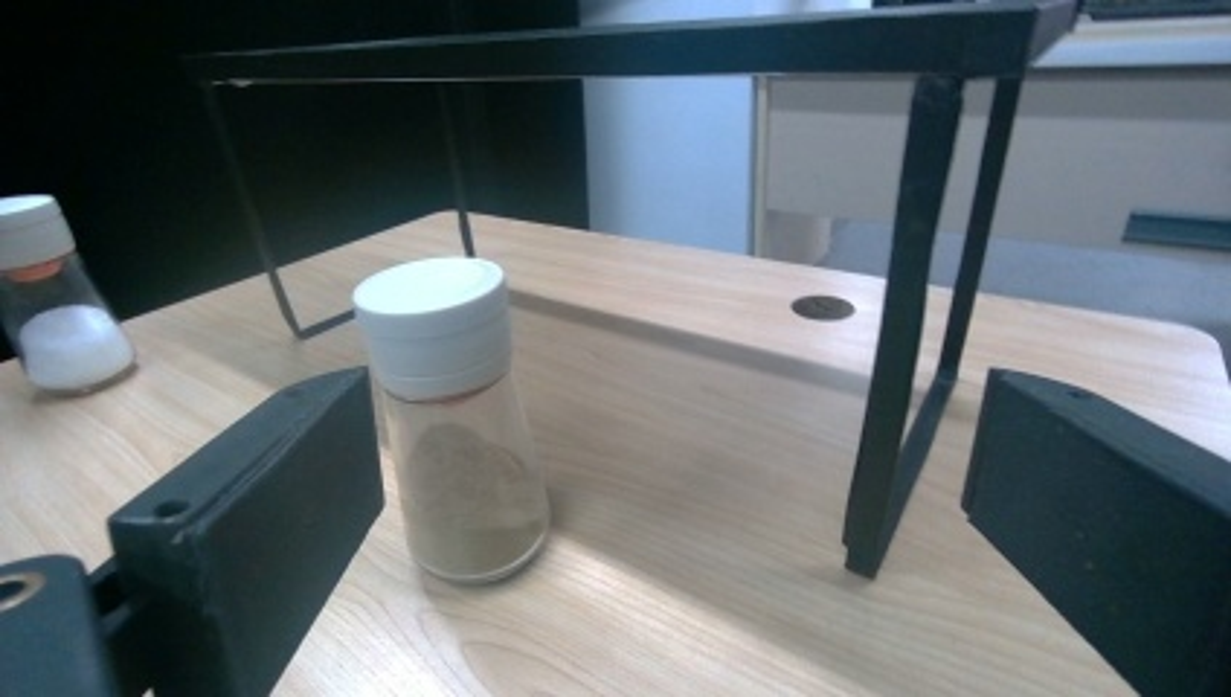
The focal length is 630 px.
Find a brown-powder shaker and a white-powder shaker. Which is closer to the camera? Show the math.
Brown-powder shaker: at (448, 422), depth: about 29.0 cm
White-powder shaker: at (50, 312), depth: about 53.2 cm
Comparison: 29.0 < 53.2
Closer: brown-powder shaker
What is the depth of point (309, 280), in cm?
81.2
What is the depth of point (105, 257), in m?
0.914
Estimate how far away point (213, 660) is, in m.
0.060
